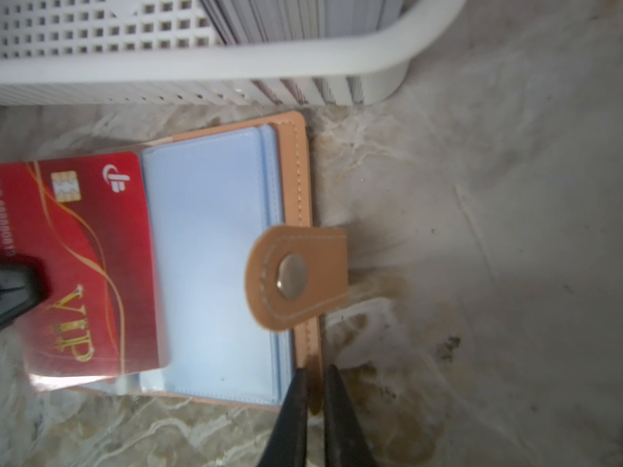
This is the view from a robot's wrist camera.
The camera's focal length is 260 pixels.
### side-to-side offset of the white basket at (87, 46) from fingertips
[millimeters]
left by 111 millimetres

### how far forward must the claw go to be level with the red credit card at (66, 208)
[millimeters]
35 millimetres

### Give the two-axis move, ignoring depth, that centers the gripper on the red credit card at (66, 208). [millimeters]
left by 102 millimetres, then up by 49 millimetres

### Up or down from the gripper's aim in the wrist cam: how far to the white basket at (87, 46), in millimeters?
up by 106 millimetres

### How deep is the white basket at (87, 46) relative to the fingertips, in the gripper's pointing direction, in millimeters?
85 millimetres

